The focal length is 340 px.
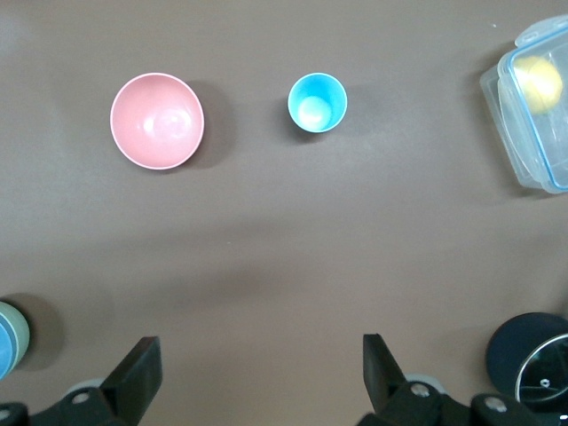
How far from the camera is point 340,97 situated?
472 mm

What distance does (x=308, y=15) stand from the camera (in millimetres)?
507

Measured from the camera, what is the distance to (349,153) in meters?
0.527

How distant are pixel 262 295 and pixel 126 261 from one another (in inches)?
9.02

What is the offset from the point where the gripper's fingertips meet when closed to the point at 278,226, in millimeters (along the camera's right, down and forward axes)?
(-2, -40, 380)

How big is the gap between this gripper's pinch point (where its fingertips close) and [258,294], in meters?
0.401

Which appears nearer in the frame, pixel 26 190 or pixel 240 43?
pixel 240 43

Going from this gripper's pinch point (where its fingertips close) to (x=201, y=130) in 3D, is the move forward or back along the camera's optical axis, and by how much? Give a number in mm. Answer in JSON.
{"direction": "forward", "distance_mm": 328}

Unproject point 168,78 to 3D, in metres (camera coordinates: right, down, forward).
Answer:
(-0.168, -0.193, 0.486)

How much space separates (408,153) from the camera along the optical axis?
1.719 feet

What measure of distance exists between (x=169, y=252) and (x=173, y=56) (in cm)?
30.5

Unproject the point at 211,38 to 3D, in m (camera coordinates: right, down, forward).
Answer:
(-0.113, -0.266, 0.516)

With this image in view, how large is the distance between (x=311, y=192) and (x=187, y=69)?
267 mm

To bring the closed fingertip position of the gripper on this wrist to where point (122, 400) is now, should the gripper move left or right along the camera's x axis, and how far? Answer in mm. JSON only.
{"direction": "left", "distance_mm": 44}

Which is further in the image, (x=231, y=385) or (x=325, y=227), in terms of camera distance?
(x=231, y=385)

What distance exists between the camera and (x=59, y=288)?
0.570 meters

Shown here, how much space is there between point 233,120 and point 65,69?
0.275 metres

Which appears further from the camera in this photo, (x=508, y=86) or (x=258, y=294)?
(x=258, y=294)

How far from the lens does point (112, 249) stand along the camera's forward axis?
0.559 meters

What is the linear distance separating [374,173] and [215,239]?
27.1 centimetres

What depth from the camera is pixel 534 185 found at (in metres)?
0.493

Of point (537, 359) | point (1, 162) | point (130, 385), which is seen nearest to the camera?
point (130, 385)

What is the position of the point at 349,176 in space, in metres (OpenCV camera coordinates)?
(0.097, -0.059, 0.531)

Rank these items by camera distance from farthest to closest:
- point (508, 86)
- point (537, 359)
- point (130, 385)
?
point (537, 359) → point (508, 86) → point (130, 385)

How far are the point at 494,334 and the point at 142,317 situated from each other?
1.892ft

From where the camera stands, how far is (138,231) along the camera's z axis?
1.816 ft

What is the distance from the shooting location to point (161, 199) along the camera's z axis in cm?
54.6
